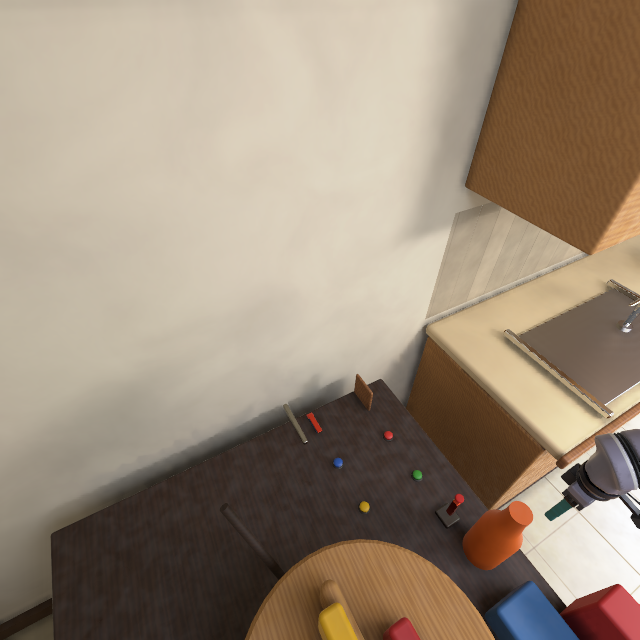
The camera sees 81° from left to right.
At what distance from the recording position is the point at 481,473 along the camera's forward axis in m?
1.778

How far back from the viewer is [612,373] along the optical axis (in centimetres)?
154.8

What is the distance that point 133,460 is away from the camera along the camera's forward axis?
137.0cm

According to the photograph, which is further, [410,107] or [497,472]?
[497,472]

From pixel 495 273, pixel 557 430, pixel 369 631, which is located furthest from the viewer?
pixel 495 273

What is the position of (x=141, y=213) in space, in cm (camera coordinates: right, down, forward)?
(-40.1, -24.0, 83.9)

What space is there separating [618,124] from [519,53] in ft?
1.095

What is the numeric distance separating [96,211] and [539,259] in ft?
6.568

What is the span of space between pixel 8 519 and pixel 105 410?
1.799 feet

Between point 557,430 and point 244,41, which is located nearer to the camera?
point 244,41

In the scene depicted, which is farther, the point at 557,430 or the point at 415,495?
the point at 557,430

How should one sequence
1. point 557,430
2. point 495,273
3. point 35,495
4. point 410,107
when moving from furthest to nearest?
point 495,273 > point 557,430 > point 35,495 > point 410,107

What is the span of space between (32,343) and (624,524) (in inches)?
109.80

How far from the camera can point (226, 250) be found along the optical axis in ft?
3.299

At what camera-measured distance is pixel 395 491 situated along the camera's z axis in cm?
126.8

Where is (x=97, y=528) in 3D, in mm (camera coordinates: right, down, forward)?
(-704, 659, 1180)

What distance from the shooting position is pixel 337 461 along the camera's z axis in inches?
52.06

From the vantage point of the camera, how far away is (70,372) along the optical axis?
1008mm

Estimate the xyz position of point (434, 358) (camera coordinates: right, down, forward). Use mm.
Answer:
(553, 186, 1803)

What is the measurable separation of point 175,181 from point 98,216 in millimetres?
179

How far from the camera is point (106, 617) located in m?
1.022

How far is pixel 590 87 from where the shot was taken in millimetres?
882

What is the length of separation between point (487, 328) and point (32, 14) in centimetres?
177.9
